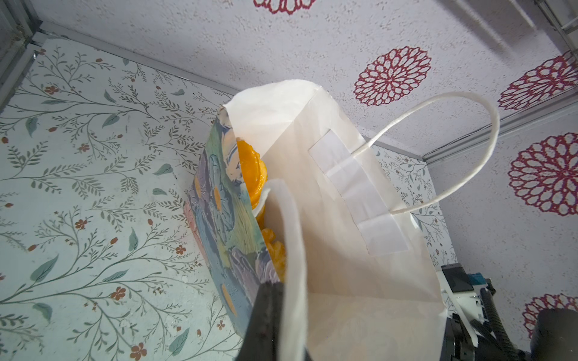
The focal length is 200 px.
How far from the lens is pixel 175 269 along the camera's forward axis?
0.316 metres

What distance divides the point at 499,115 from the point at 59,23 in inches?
46.33

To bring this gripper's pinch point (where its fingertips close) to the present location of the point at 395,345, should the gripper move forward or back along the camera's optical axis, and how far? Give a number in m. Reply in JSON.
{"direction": "forward", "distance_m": 0.060}

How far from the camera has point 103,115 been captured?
34.9 centimetres

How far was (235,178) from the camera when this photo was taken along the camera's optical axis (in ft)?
0.447

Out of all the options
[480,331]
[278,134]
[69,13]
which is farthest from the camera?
[69,13]

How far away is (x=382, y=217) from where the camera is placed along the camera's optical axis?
0.655ft

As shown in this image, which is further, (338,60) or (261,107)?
(338,60)

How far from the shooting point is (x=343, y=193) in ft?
0.737

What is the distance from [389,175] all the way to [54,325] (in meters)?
0.791

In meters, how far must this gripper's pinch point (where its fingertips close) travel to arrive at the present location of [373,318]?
0.150

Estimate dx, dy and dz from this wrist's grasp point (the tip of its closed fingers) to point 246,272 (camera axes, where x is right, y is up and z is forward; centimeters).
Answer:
(-1.9, -1.4, 5.4)

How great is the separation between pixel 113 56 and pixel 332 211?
486 millimetres

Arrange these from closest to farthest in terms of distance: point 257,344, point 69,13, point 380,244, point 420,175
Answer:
1. point 257,344
2. point 380,244
3. point 69,13
4. point 420,175

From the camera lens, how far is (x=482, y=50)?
0.453 meters

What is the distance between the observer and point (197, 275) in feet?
1.071

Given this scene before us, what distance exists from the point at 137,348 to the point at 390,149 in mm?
824

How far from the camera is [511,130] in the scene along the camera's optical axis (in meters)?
0.638

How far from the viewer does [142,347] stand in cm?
27.0

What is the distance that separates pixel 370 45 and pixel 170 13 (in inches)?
16.11

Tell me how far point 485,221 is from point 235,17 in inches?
36.64

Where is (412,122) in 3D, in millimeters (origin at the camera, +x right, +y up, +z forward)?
(459, 173, 664)

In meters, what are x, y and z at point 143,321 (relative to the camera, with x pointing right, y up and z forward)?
(-0.180, -0.186, 0.279)

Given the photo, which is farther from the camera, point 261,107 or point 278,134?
point 278,134

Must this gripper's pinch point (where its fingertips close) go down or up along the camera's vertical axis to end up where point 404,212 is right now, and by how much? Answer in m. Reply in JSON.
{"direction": "up", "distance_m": 0.021}

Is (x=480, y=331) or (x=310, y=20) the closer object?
(x=480, y=331)

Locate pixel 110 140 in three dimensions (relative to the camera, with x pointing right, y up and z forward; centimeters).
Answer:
(-27.5, 6.0, 34.1)
